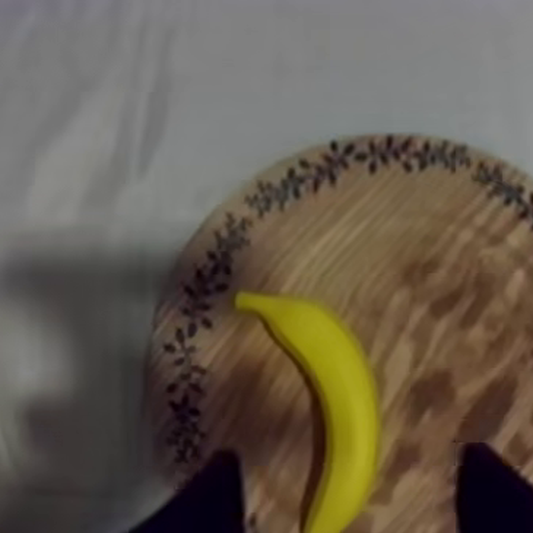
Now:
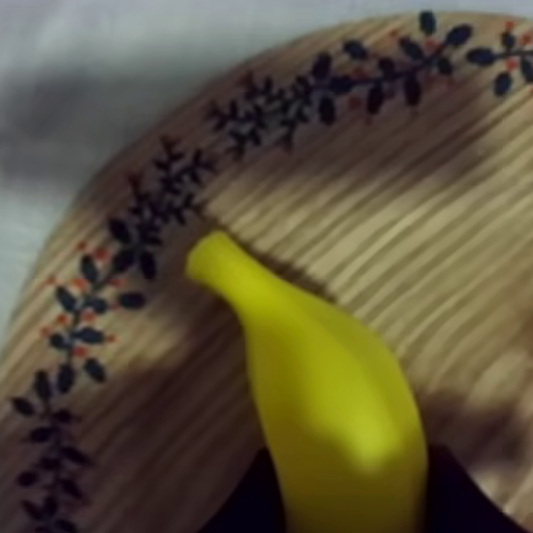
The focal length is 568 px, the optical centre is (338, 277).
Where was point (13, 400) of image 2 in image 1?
[164, 346]
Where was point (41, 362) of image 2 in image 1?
[178, 323]
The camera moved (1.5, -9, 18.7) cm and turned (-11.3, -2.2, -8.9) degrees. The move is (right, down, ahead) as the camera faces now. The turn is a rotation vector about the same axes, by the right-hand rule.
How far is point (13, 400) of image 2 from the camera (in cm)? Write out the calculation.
Same point in image 1: (164, 346)
Lens distortion: too large to triangulate
Depth by eye ≈ 17.4 cm
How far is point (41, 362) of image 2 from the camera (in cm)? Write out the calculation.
Same point in image 1: (178, 323)
Lens distortion: too large to triangulate
Depth by eye ≈ 17.4 cm
